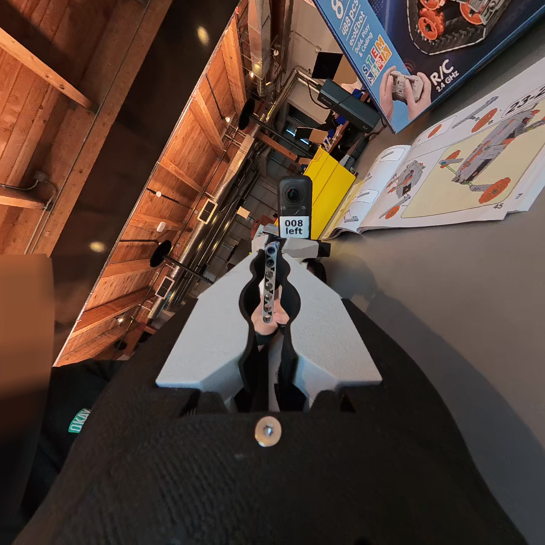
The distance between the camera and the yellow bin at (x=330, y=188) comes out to 495 millimetres.
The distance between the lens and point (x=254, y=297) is 109 millimetres.
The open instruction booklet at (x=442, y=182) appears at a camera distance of 179 millimetres.
